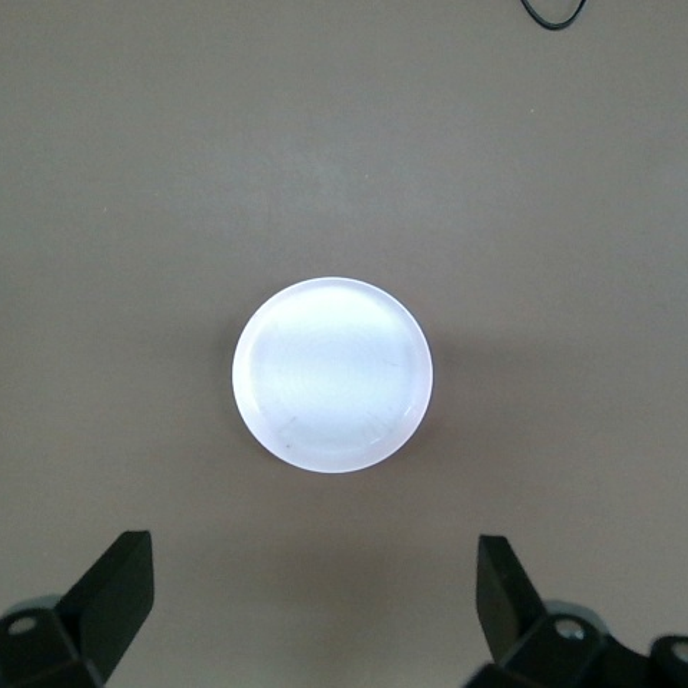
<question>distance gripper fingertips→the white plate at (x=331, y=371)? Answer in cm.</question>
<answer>about 36.5 centimetres</answer>
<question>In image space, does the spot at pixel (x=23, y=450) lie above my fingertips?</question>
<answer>yes</answer>
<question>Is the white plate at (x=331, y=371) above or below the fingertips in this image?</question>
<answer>above</answer>
